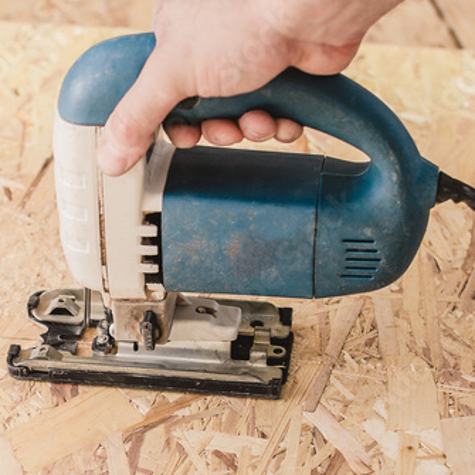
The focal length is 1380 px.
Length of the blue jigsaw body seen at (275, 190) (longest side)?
8.4 inches

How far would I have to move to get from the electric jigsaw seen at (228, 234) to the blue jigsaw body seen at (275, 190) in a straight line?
1.4 inches

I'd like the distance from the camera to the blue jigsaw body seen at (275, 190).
29.9 inches

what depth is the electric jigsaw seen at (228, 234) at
30.1 inches

